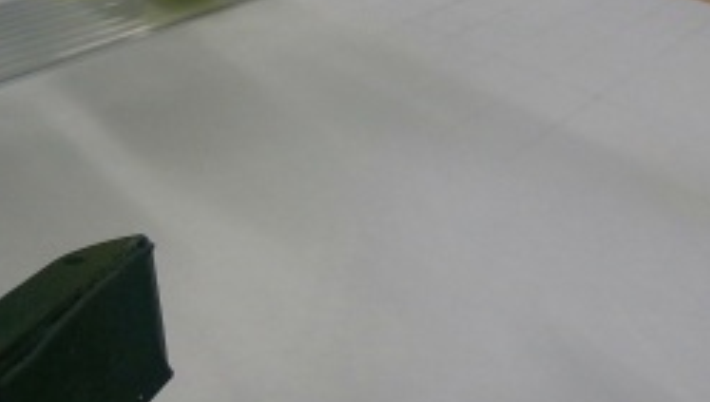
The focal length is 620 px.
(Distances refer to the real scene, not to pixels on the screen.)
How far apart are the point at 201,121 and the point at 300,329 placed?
12.5 centimetres

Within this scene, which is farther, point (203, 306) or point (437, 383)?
point (203, 306)

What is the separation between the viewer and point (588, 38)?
325mm

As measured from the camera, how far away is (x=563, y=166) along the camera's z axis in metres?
0.236

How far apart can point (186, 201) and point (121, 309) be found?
0.151 metres

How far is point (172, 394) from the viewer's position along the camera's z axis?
0.162 metres

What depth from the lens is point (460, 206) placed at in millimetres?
218

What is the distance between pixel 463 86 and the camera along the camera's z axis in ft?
0.944

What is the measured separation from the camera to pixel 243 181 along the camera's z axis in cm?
23.5

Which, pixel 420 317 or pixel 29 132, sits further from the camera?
pixel 29 132

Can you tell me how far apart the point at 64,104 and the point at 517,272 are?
0.210m

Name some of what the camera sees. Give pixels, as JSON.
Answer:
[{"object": "clear tray", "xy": [95, 18]}]

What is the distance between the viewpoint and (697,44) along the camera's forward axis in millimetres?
318

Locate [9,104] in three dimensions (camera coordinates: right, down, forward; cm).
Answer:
(-14.8, -4.1, 28.5)

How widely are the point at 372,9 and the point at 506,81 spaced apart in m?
0.106

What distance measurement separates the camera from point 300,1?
0.371 metres

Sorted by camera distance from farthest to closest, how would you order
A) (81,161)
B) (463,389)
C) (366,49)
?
(366,49) → (81,161) → (463,389)

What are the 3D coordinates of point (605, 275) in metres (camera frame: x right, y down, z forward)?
(0.080, 0.023, 0.189)
